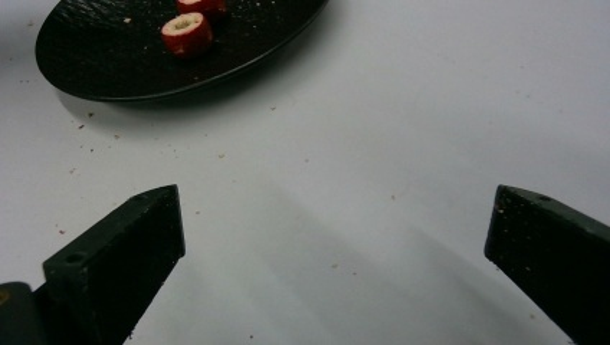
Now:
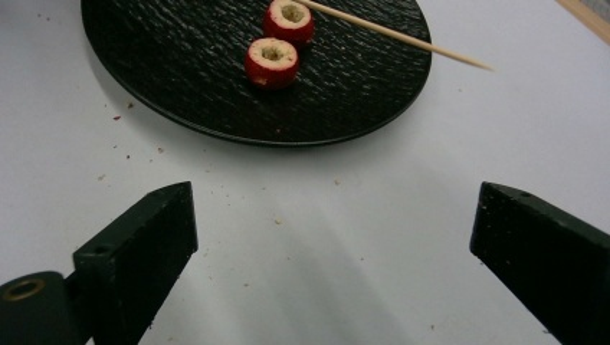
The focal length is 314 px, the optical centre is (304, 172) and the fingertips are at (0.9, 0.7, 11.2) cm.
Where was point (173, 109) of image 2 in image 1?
[110, 94]
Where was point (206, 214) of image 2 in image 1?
[158, 170]
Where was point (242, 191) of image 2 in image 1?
[187, 143]
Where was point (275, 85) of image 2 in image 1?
[194, 50]
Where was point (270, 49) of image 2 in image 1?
[181, 22]
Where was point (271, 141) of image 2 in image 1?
[193, 84]
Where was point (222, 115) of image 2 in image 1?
[150, 85]
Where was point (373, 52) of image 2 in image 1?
out of view
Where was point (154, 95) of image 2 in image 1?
[94, 91]
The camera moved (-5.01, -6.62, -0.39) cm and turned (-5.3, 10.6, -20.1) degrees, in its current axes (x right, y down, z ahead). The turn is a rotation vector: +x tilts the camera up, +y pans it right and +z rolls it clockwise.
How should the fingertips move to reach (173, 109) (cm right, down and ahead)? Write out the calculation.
Same point in image 1: (110, 94)
Lens distortion: small
Corrected for the turn = (110, 94) rotated by (5.3, -10.6, 20.1) degrees = (63, -36)
Parallax in y = -36 - 109 = -145 px
Pixels from centre = -36 - 172 = -208 px
Depth = (focal length × move down - pixels from centre × move ahead) / parallax = (314 × (-6.62) - (-208) × (-0.39)) / (-145) = (-2078.68 - 81.12) / (-145) = -2159.8 / (-145) = 14.9 cm
Right of the camera = (x - centre x) × depth / focal length = (173 - 304) × 14.9 / 314 = -6.2 cm
Down from the camera = (y - centre y) × depth / focal length = (109 - 172) × 14.9 / 314 = -3.0 cm
Offset = (right, down, depth) - fingertips = (-6.2, -3.0, 14.9) - (0.9, 0.7, 11.2) = (-7.1, -3.7, 3.7) cm
Between the fingers? no
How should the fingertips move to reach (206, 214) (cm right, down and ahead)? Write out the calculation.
Same point in image 1: (158, 170)
Lens distortion: small
Corrected for the turn = (158, 170) rotated by (5.3, -10.6, 20.1) degrees = (95, 72)
Parallax in y = 72 - 214 = -142 px
Pixels from centre = 72 - 172 = -100 px
Depth = (focal length × move down - pixels from centre × move ahead) / parallax = (314 × (-6.62) - (-100) × (-0.39)) / (-142) = (-2078.68 - 39) / (-142) = -2117.68 / (-142) = 14.9 cm
Right of the camera = (x - centre x) × depth / focal length = (206 - 304) × 14.9 / 314 = -4.7 cm
Down from the camera = (y - centre y) × depth / focal length = (214 - 172) × 14.9 / 314 = 2.0 cm
Offset = (right, down, depth) - fingertips = (-4.7, 2.0, 14.9) - (0.9, 0.7, 11.2) = (-5.6, 1.3, 3.7) cm
Between the fingers? no
